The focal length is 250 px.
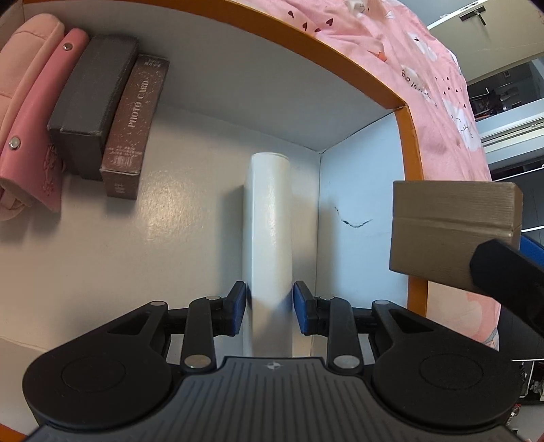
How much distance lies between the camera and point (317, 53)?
0.447ft

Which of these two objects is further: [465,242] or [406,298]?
[406,298]

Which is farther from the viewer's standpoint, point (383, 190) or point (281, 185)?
point (383, 190)

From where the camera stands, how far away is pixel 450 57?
70.7 centimetres

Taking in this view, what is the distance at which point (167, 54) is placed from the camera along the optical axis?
0.438 ft

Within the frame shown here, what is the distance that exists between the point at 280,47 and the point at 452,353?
179mm

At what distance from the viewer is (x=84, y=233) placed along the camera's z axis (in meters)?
0.139

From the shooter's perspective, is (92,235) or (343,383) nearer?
(343,383)

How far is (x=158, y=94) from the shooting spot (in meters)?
0.124

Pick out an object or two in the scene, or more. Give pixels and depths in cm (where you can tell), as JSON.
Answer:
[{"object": "orange-rimmed storage box", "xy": [406, 142], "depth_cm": 17.0}, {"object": "pink pouch", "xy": [27, 103]}, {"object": "pink snap case", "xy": [40, 129]}, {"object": "dark grey box", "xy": [91, 102], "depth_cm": 8.8}, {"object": "long white box", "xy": [268, 217], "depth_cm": 14.8}]

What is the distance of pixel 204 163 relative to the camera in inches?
7.55

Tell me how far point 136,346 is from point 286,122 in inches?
8.17

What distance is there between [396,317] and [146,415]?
87mm

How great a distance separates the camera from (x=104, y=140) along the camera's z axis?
10.5 cm

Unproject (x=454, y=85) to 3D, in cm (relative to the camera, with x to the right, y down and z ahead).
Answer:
(69.9, -54.7, 67.5)

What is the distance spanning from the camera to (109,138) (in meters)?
0.106

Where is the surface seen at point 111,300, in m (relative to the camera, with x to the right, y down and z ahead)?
(-0.110, 0.050, 0.142)

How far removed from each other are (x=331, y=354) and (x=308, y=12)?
1.338 ft
